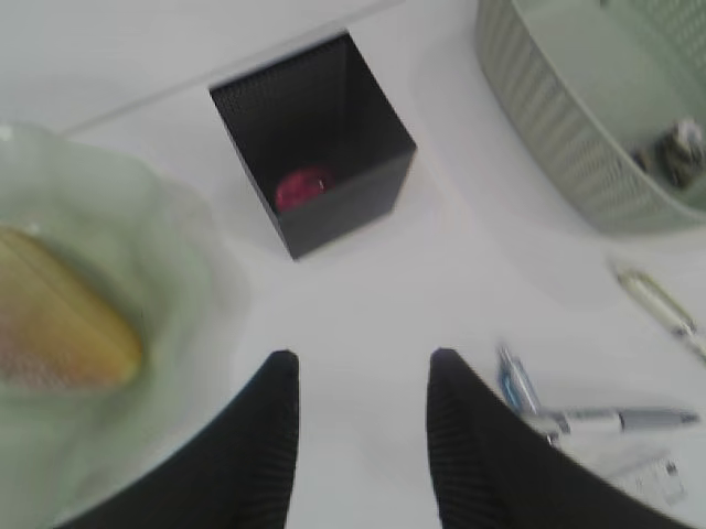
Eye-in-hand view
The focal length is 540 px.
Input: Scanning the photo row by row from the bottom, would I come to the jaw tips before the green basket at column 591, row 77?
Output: yes
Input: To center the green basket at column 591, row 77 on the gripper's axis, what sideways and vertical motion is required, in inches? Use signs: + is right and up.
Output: (6.2, 1.8)
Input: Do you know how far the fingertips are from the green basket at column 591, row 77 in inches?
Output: 13.1
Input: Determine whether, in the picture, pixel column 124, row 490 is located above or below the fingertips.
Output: below
